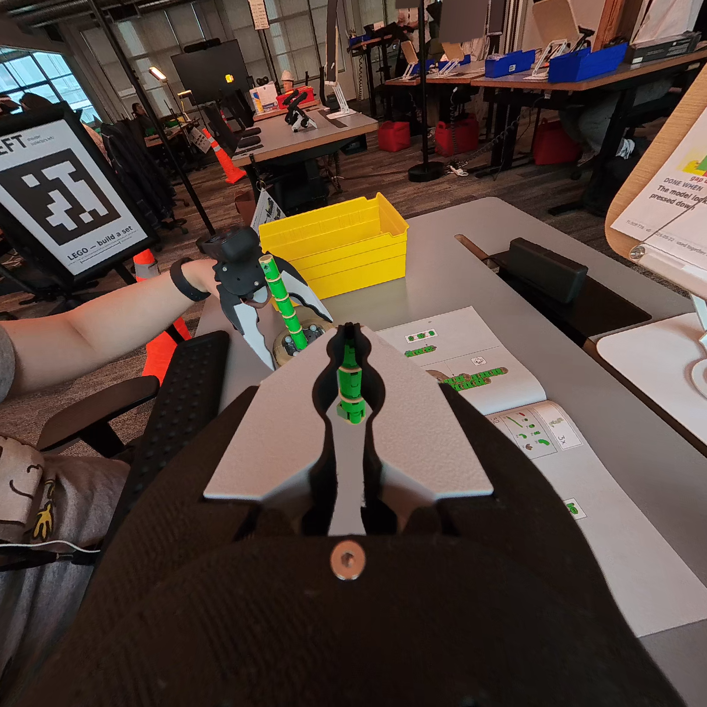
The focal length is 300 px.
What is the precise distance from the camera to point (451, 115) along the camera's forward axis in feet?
10.334

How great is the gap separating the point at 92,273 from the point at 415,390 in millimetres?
966

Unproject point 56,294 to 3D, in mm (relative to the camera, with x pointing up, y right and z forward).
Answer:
(389, -1958, 1953)

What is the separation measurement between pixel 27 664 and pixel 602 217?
2757mm

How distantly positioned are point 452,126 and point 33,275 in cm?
388.5

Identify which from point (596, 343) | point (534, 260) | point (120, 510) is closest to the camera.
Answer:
point (120, 510)

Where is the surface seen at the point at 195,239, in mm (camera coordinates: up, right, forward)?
(1202, -1659, 3119)

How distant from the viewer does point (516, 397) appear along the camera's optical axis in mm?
348

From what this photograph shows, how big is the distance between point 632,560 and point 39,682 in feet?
1.150

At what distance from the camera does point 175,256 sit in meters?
2.880

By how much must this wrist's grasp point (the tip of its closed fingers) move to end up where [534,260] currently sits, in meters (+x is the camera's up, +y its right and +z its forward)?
(0.132, 0.286, 0.312)

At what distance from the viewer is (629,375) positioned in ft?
1.132

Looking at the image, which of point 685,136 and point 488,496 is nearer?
point 488,496

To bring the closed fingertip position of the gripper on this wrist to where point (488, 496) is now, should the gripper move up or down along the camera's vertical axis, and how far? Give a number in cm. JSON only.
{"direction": "down", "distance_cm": 4.4}

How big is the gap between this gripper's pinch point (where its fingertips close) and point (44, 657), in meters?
0.435

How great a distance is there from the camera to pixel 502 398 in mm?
350

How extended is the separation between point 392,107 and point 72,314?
5357mm

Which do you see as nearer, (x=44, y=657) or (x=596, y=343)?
(x=44, y=657)

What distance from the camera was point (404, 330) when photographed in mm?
479

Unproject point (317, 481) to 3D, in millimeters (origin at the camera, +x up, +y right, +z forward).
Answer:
(-31, -9, 71)

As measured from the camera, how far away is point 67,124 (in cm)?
62.7

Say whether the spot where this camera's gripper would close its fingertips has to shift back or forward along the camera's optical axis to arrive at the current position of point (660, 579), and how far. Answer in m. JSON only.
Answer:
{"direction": "forward", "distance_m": 0.072}

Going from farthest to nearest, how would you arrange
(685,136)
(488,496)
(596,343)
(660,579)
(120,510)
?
(596,343) > (120,510) > (685,136) > (660,579) > (488,496)

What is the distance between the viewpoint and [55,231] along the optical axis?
66.9 cm

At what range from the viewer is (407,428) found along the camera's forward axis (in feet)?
0.262

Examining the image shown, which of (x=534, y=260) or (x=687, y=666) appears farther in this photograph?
(x=534, y=260)

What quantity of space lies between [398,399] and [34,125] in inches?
37.35
